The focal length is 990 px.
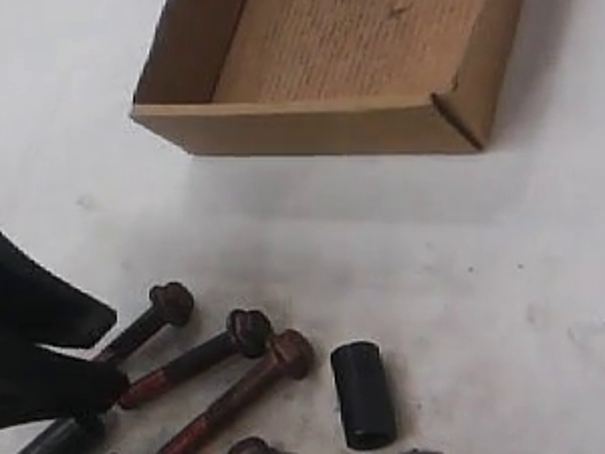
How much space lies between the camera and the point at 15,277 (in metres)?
0.365

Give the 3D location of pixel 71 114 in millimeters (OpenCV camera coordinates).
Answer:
(-119, -58, 520)

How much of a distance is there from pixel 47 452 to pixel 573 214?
228 mm

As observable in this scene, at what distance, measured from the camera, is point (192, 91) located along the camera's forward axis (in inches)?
17.96

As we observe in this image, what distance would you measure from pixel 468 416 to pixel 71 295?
0.538 ft

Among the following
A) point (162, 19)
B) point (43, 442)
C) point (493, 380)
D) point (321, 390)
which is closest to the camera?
point (493, 380)

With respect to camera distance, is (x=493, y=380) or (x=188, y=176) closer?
(x=493, y=380)

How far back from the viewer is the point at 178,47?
0.453m

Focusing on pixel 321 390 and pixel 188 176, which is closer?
pixel 321 390

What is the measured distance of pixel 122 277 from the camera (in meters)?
0.445

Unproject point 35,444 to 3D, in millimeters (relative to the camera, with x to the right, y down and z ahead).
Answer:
(-109, 89, 408)

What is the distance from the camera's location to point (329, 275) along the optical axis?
38.1 centimetres

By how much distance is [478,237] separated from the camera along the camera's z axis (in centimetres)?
35.2

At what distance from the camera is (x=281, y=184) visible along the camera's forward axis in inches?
16.41

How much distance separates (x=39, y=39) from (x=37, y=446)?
25.6cm

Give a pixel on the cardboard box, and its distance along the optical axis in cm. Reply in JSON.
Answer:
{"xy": [309, 124], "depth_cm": 38.2}

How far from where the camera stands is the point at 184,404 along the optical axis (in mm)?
393

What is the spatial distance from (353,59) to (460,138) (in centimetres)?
8.4
